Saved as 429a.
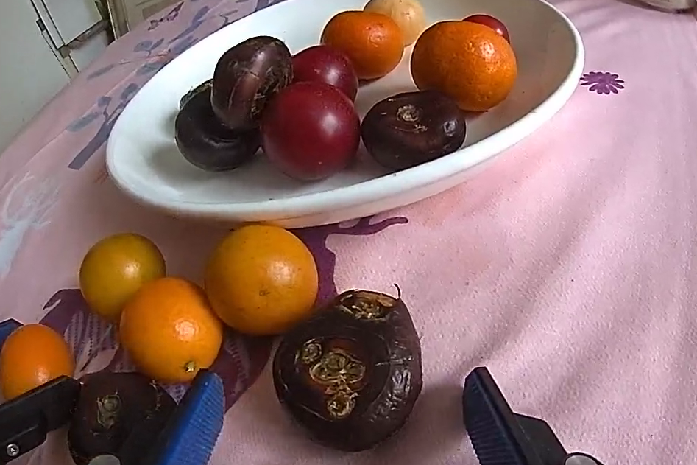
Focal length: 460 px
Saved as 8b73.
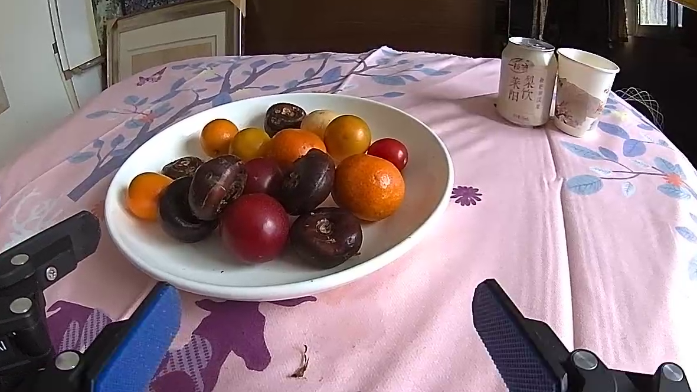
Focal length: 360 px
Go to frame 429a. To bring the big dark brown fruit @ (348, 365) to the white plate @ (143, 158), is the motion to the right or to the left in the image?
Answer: Left.
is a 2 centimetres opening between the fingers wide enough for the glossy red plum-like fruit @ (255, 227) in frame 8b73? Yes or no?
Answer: No.
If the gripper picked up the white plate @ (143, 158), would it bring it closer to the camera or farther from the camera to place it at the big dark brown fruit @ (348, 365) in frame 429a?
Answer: Closer.
